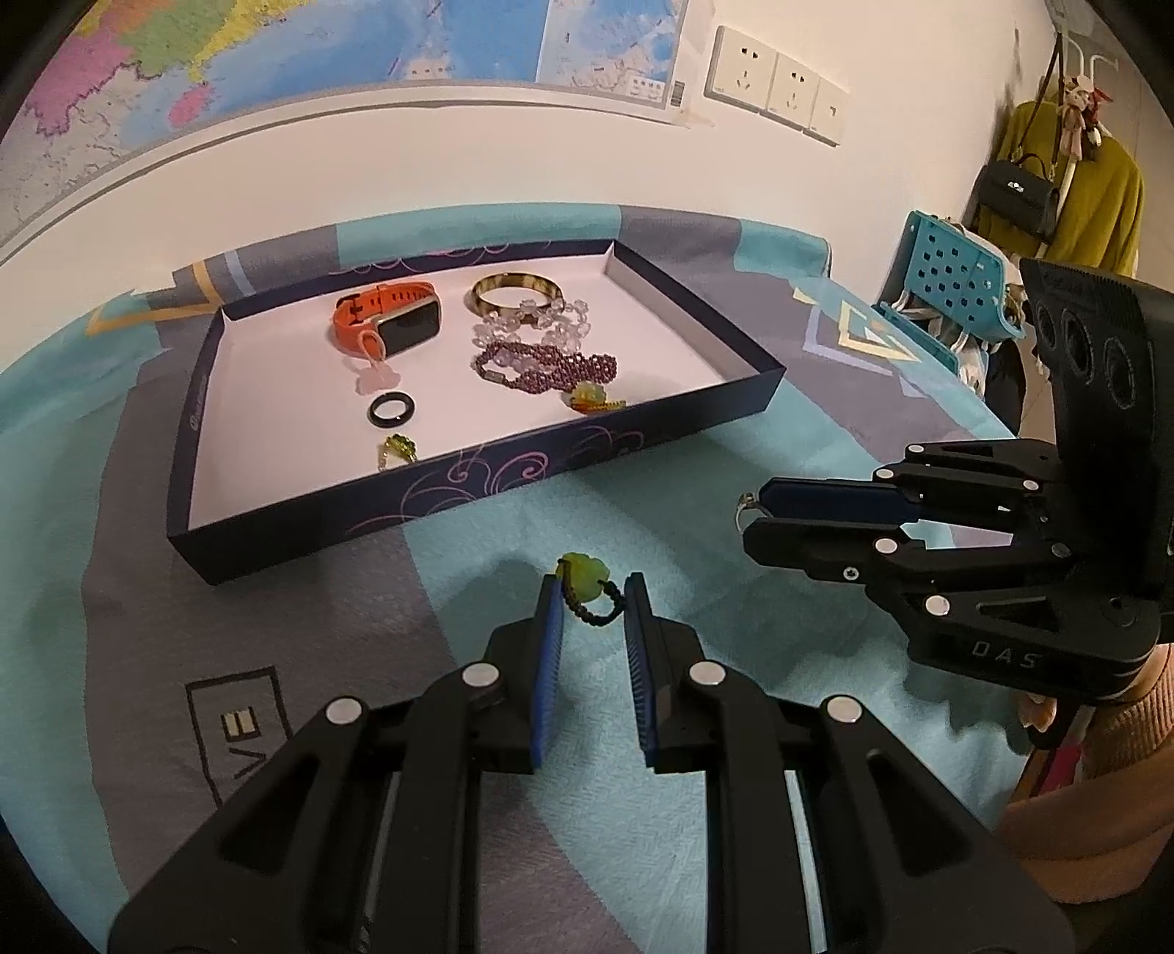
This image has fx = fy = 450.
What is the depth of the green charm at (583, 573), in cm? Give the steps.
Real size ≈ 1.5 cm
Edge pixels: (564, 554), (602, 592)
Size in pixels = √((602 − 564)² + (592 − 554)²) = 54 px
Distance from the camera = focal length × real size / size in pixels = 450 × 1.5 / 54 = 12.5 cm
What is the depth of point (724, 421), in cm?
23.1
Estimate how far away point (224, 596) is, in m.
0.122
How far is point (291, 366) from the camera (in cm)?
20.7
